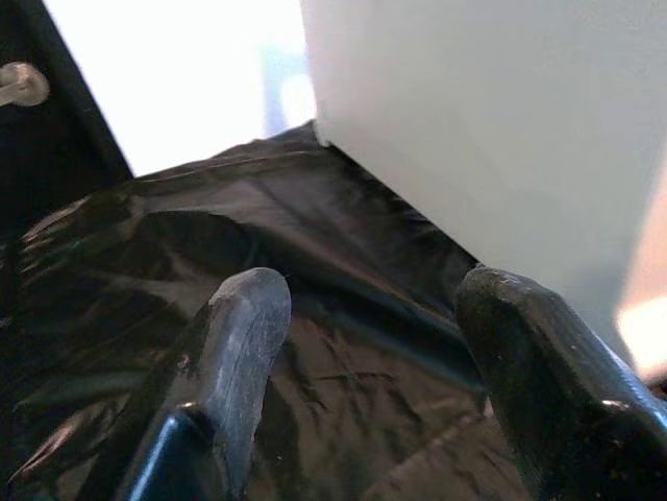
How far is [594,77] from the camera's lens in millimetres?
202

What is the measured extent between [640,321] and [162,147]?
761 mm

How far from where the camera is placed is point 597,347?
6.5 cm

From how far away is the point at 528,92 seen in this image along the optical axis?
24.1 cm

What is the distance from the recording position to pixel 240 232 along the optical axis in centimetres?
44.4

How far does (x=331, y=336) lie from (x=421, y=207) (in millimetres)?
178

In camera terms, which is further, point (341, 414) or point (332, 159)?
point (332, 159)

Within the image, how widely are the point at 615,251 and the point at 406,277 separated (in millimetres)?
171

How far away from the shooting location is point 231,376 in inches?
2.58

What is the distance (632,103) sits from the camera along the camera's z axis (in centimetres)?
18.9

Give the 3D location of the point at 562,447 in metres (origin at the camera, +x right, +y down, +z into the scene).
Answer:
(0.034, 0.030, 0.064)

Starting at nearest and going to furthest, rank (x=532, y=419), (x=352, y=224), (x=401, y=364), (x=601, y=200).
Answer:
1. (x=532, y=419)
2. (x=601, y=200)
3. (x=401, y=364)
4. (x=352, y=224)

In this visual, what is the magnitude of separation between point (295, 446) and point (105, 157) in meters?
0.67

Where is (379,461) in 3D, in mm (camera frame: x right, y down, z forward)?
(24, 124, 246)

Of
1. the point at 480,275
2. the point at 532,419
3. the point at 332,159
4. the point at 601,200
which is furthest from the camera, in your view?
the point at 332,159

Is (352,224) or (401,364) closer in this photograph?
(401,364)

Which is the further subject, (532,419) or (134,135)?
(134,135)

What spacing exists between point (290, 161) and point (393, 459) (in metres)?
0.46

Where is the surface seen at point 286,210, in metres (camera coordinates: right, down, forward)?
(-0.063, -0.047, 0.502)

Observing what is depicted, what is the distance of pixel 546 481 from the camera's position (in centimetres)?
6.8

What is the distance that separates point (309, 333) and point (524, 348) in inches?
10.56

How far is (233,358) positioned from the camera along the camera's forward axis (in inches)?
2.66

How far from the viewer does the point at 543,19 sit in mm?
215
